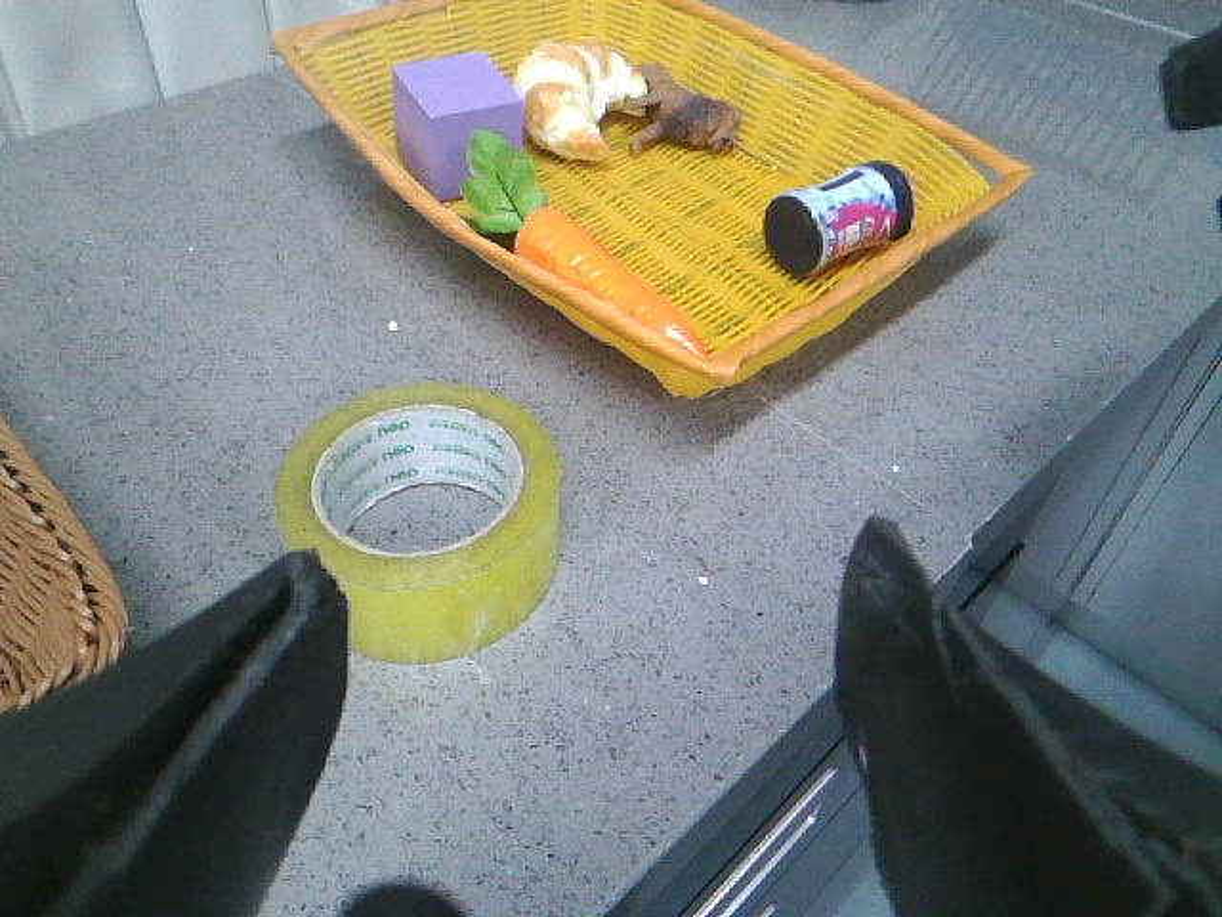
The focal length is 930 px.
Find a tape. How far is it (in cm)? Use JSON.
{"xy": [422, 606], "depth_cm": 34.1}
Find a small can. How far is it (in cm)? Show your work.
Location: (816, 224)
Edges: (767, 245), (910, 186)
Size in pixels = √((910 - 767)² + (245 - 186)²) = 155 px
Actual size ≈ 8.8 cm
Depth = focal length · actual size / size in pixels = 930 · 8.8 / 155 = 52.8 cm
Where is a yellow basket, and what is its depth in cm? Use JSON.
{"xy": [676, 211], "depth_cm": 59.5}
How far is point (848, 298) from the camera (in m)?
0.434
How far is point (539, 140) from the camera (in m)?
0.615
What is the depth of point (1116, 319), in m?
0.544
